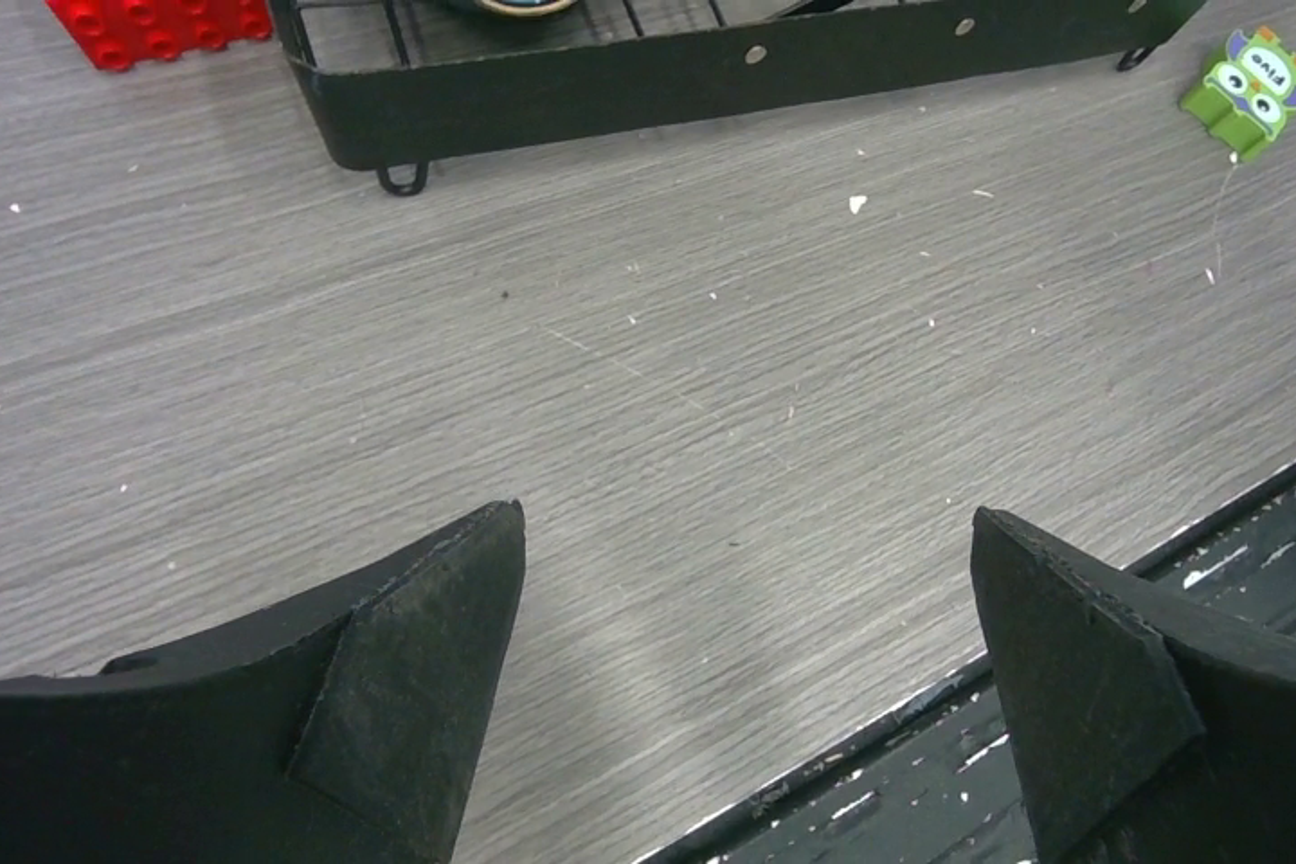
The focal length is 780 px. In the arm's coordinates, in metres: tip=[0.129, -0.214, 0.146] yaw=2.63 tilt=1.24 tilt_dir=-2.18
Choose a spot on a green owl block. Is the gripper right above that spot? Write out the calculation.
Green owl block: at (1253, 94)
Where the gripper would land: (648, 616)
Offset right in the image ≈ 0.296 m
Offset up in the image ≈ 0.270 m
Image right, in the arm's axes = (cos(yaw), sin(yaw)) = (cos(2.63), sin(2.63)) = (-0.872, 0.490)
Image up, in the arm's axes = (-sin(yaw), cos(yaw)) = (-0.490, -0.872)
Move = offset right × image right + offset up × image up = 0.296 × (-0.872, 0.490) + 0.270 × (-0.490, -0.872) = (-0.390, -0.090) m
New position = tip + move = (0.129, -0.214) + (-0.390, -0.090) = (-0.261, -0.304) m
Length of the move = √((-0.390)² + (-0.090)²) = 0.400 m
Lined up (within 0.02 m)? 0.400 ≥ 0.02, so no
